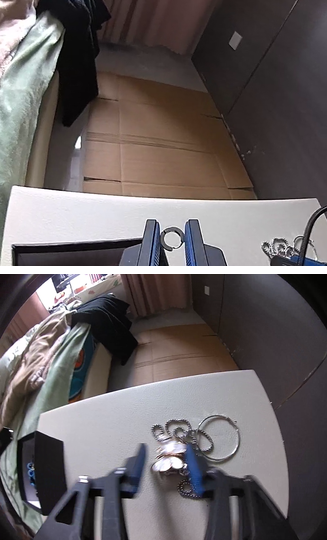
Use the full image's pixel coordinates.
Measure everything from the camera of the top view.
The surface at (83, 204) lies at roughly 22 cm from the camera.
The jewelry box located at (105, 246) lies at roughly 15 cm from the camera.
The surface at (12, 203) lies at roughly 19 cm from the camera.
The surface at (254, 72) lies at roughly 106 cm from the camera.
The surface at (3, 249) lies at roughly 16 cm from the camera.
